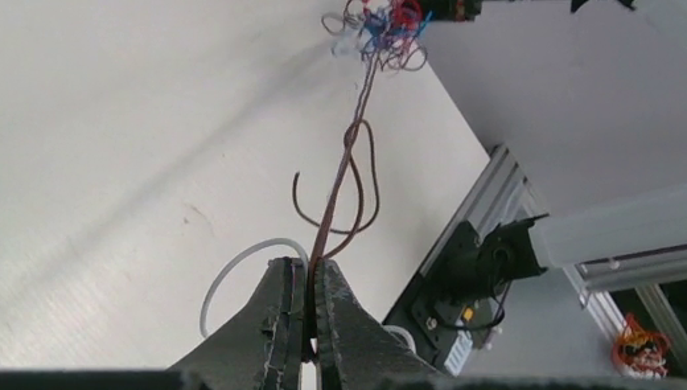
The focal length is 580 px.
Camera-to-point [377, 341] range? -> 8.8 cm
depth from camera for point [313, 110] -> 69.0 cm
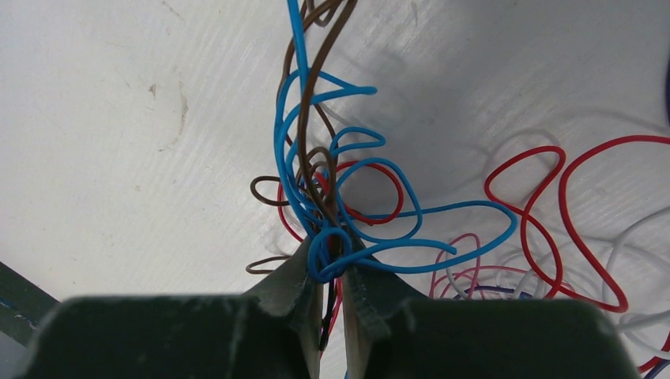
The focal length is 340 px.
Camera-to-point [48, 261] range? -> 24.9 cm
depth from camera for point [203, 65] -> 13.8 cm
